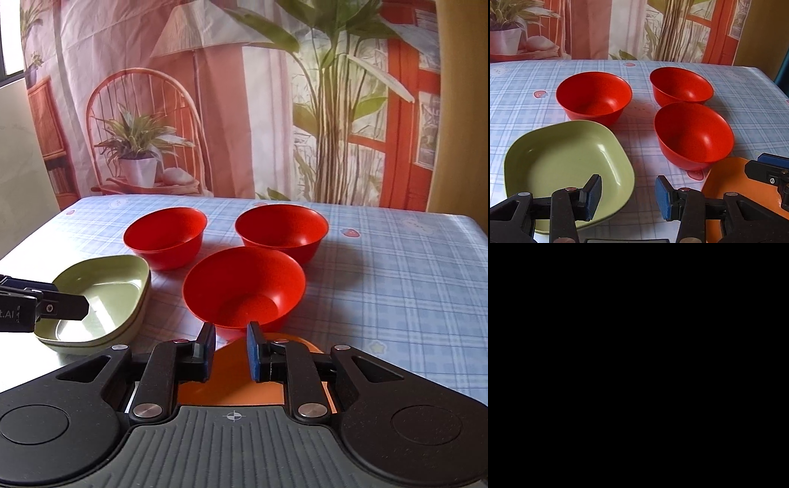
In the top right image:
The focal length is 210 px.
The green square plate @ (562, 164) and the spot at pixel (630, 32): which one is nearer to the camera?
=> The green square plate @ (562, 164)
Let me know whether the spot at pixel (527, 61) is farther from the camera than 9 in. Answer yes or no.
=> Yes
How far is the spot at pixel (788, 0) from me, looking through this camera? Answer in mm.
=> 518 mm
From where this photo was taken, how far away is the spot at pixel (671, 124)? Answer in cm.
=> 32.8 cm
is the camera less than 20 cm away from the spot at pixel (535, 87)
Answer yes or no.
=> No
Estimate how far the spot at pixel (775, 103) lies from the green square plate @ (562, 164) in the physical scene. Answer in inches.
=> 20.3 in
